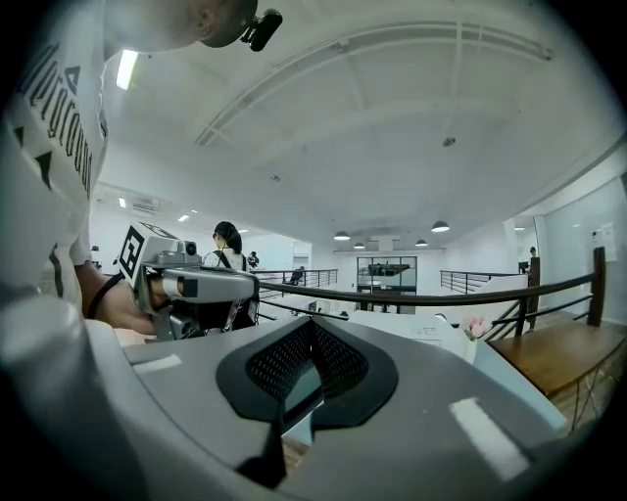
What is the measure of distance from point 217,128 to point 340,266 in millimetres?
6697

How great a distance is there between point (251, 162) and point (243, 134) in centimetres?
85.3

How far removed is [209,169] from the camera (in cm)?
244.7

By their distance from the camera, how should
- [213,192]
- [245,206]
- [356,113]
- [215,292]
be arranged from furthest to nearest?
[245,206] > [213,192] > [356,113] > [215,292]

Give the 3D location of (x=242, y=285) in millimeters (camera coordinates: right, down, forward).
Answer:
(-80, 46, 149)

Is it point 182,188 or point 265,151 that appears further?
point 265,151

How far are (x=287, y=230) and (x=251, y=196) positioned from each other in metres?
1.651

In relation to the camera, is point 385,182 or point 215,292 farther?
point 385,182

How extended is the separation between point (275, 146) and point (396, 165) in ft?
9.235

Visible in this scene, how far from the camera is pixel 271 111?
1.895 meters

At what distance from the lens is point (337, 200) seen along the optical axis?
15.676ft

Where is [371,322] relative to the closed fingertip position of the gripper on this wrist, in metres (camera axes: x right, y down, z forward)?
(0.240, 0.274, 0.442)

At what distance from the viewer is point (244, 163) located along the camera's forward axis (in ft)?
9.876

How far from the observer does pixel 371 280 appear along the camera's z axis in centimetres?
690.9

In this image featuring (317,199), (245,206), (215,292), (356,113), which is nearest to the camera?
(215,292)

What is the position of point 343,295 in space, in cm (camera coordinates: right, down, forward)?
(22.9, 42.5, 117.3)

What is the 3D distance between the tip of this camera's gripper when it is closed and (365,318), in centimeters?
61.0

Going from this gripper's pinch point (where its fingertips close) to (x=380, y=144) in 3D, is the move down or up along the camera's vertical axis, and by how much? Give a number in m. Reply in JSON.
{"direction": "up", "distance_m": 2.109}

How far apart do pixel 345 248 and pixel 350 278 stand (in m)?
1.506

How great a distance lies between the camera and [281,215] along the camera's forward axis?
4360mm

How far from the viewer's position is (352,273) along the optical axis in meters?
6.987

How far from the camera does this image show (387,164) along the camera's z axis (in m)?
3.103

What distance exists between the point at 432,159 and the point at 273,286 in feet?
13.324

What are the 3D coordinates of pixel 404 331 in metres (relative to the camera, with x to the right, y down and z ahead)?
(0.318, 0.315, 0.438)

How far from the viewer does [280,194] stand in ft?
13.462

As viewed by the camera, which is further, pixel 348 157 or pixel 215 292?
pixel 348 157

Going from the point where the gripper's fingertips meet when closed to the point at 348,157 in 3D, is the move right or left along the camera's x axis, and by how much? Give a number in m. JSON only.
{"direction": "right", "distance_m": 0.741}
